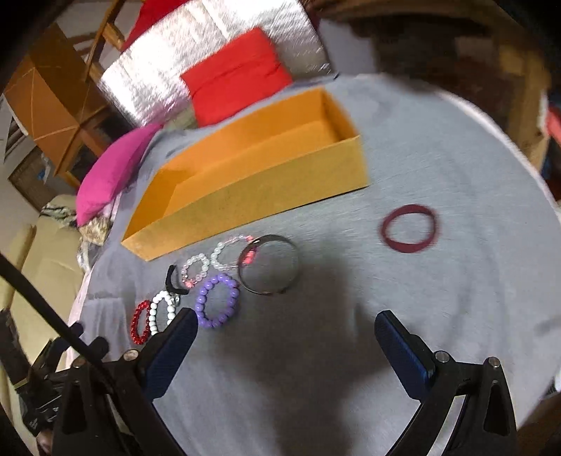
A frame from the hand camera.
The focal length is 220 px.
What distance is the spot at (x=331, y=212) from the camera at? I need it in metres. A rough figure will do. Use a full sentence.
Measured from the camera, the spot at (x=331, y=212) is 0.21 metres away.
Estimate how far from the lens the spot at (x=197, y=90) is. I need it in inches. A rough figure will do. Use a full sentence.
The range from the camera to the spot at (x=197, y=90) is 26 inches.
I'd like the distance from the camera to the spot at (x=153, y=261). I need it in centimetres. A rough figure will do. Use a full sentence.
The camera is separated from the spot at (x=153, y=261) by 30 centimetres.
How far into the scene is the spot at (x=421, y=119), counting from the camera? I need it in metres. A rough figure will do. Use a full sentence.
From the lens, the spot at (x=421, y=119) is about 0.23 metres away.
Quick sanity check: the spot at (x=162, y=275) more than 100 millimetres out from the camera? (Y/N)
Y
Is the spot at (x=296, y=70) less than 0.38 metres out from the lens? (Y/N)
N
